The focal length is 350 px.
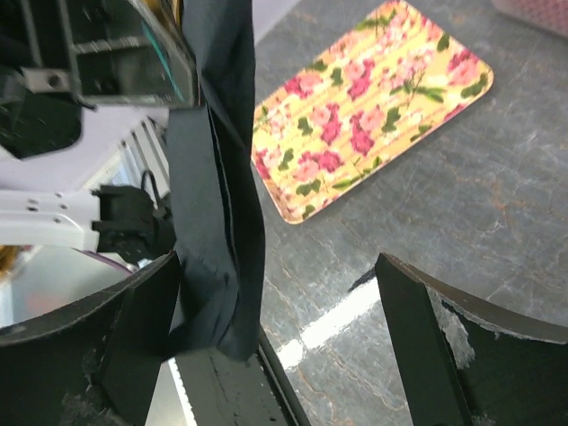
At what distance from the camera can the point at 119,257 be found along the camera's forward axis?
1.984 feet

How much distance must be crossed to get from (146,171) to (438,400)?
642 mm

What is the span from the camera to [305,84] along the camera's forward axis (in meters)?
0.53

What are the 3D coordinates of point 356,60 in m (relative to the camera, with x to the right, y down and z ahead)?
(0.103, -0.217, 0.499)

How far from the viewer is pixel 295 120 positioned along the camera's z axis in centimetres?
51.7

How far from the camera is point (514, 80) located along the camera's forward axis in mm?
390

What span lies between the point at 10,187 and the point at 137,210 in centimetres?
41.2

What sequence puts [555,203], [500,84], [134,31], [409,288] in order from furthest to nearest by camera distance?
1. [500,84]
2. [555,203]
3. [134,31]
4. [409,288]

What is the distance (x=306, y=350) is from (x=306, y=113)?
32.2cm

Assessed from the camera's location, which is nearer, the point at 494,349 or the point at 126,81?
the point at 494,349

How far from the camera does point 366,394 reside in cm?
35.9

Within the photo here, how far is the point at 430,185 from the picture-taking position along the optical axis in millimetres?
397

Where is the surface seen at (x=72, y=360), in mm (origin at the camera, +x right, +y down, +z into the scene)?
(-45, 31, 73)

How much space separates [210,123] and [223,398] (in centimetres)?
40.7

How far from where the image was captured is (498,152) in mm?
374

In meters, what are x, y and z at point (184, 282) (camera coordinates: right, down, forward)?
(-0.042, 0.030, 0.149)

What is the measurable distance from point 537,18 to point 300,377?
470 millimetres

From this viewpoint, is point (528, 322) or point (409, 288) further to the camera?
point (409, 288)

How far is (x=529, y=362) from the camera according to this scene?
5.9cm

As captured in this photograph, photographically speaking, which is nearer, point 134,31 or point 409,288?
point 409,288

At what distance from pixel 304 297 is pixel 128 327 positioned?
341 mm

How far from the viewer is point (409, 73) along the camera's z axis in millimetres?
452

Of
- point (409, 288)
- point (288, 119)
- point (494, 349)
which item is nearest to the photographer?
point (494, 349)
